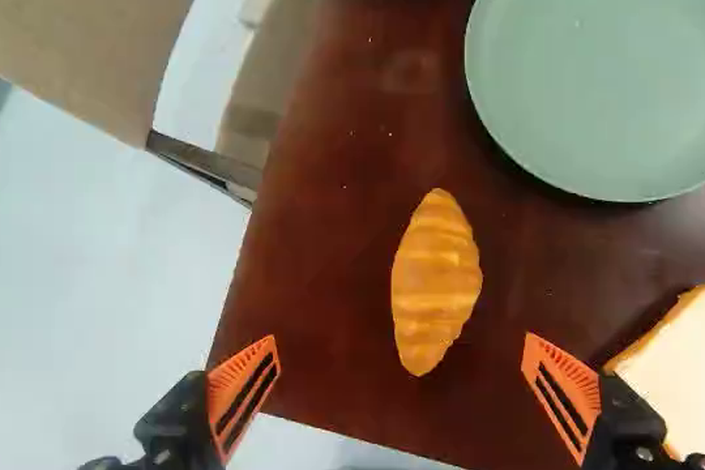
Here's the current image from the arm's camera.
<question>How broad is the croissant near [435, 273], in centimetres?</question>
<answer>Approx. 6.4 cm.</answer>
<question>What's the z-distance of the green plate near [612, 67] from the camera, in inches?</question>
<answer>Approx. 10.3 in.</answer>
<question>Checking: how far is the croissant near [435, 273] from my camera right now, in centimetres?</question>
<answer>Approx. 21.2 cm.</answer>
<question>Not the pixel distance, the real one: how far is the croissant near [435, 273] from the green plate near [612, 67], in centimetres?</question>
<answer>Approx. 24.5 cm.</answer>
